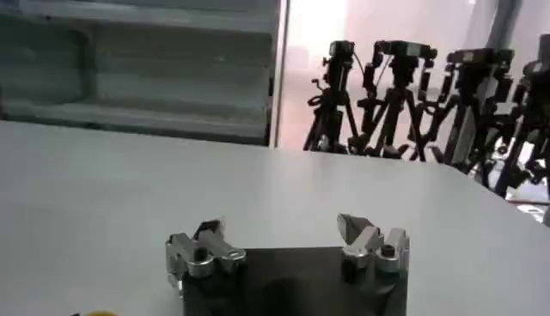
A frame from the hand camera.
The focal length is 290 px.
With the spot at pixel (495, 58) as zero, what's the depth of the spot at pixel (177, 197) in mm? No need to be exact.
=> -632
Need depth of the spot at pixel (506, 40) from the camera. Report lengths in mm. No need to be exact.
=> 1396
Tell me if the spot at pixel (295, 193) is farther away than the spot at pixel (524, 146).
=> no
